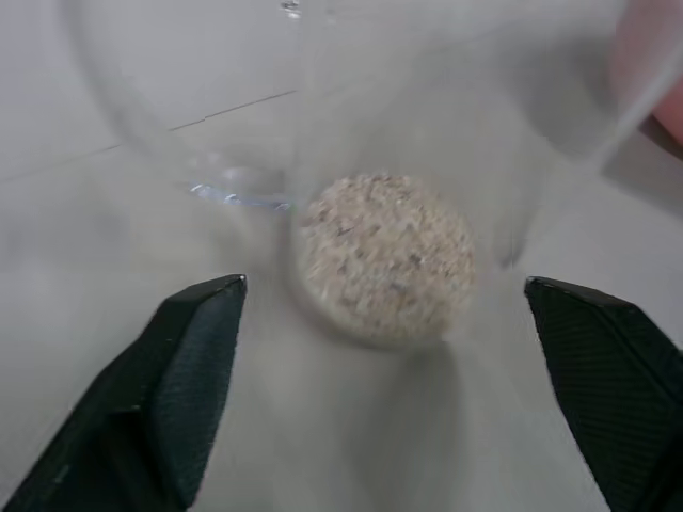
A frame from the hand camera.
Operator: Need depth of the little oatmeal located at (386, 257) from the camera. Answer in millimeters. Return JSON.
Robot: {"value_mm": 131}
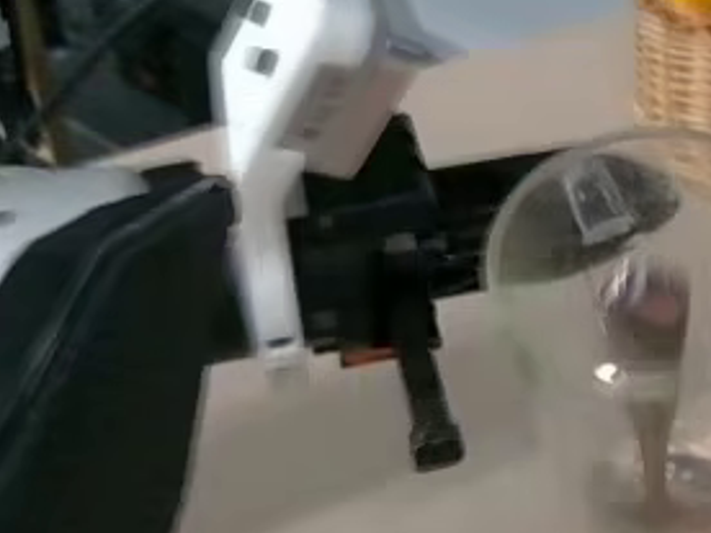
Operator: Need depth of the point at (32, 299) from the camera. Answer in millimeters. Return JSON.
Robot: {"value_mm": 76}
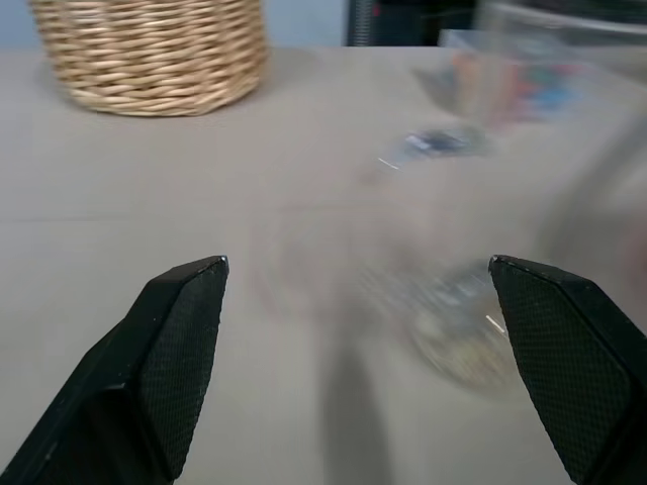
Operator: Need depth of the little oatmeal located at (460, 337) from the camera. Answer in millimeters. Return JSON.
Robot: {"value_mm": 171}
